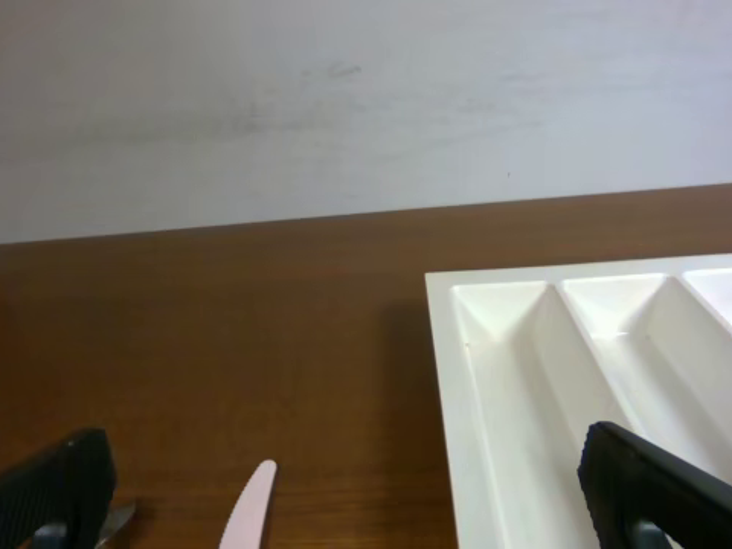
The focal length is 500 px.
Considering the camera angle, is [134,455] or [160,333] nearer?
[134,455]

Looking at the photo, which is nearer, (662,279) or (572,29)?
(662,279)

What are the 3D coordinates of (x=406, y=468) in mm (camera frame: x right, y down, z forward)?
(23, 114, 289)

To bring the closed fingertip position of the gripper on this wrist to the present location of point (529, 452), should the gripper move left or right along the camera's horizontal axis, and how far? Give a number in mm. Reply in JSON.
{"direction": "right", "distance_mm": 101}

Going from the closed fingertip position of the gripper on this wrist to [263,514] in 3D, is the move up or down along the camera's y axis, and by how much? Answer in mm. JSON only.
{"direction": "down", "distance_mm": 96}

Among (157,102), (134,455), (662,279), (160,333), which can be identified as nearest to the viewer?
(134,455)

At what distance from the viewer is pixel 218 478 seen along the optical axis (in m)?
0.294

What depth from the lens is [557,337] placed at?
347 mm

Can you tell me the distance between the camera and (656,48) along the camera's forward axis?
0.530m

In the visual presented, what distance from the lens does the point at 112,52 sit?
0.534 meters

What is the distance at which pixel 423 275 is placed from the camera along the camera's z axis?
0.477 meters

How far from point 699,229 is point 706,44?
0.200m

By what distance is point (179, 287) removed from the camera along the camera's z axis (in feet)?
1.641

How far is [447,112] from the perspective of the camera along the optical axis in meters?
0.565

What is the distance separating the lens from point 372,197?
2.009 feet

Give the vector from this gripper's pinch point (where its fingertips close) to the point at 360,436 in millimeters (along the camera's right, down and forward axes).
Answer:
(0, 69, 217)

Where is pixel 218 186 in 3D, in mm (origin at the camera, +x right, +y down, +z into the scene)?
(-182, -108, 605)

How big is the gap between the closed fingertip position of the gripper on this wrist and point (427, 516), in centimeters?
19.6

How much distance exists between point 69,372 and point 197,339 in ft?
0.341

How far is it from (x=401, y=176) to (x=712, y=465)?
1.384ft

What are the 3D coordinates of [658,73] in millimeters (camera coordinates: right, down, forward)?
(316, -218, 543)

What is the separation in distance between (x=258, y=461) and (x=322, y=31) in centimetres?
43.7

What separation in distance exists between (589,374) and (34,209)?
66.1cm

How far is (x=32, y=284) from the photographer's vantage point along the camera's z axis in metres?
0.539

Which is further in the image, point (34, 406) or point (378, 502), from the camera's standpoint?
point (34, 406)

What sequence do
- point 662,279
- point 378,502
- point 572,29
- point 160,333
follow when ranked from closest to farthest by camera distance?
point 378,502 → point 662,279 → point 160,333 → point 572,29

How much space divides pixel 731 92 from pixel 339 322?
503 mm
